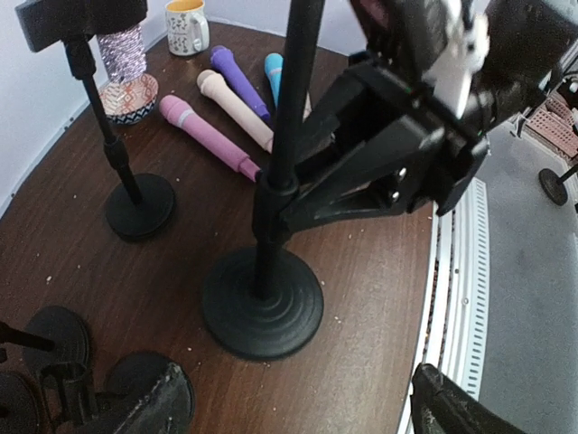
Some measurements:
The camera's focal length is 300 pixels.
Measured from the camera, point [323, 214] is 16 centimetres away.
The distance from the camera to point [289, 354] is 23 centimetres.
Point [420, 198] sits 17 centimetres from the camera.
